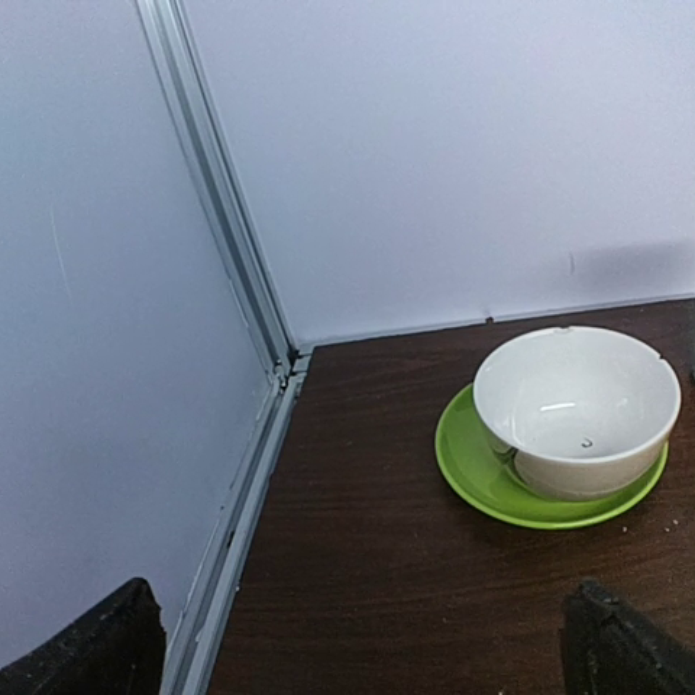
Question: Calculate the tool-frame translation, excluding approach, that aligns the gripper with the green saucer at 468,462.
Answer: It's 67 millimeters right and 93 millimeters down in the gripper's frame.

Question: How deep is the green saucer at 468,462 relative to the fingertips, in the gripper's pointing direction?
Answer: Approximately 182 millimeters.

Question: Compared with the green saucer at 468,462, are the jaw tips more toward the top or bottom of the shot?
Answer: The jaw tips are closer to the bottom edge than the green saucer at 468,462.

